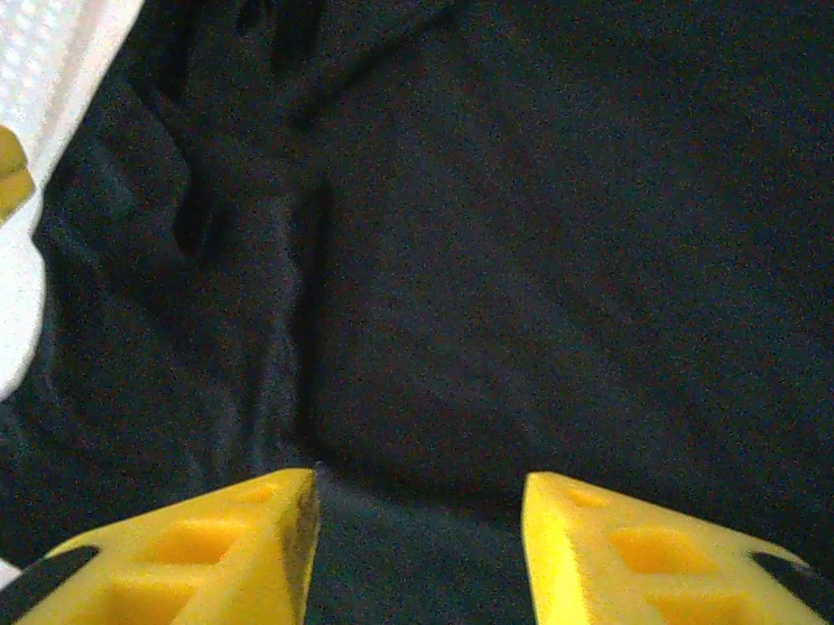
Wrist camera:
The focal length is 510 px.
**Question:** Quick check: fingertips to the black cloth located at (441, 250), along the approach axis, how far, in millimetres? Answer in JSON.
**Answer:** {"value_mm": 128}

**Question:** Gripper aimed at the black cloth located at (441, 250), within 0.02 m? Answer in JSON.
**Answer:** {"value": true}

